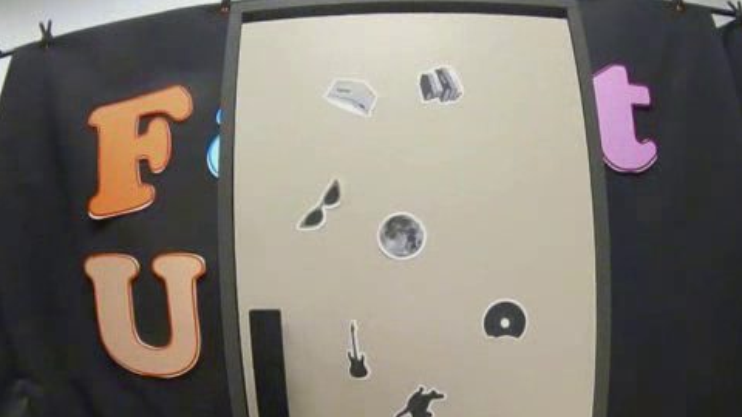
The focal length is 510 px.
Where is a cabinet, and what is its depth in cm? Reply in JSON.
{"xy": [413, 295], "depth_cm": 46.4}
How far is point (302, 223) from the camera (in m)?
0.462
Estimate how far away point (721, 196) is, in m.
1.022
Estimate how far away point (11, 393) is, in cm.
84.5
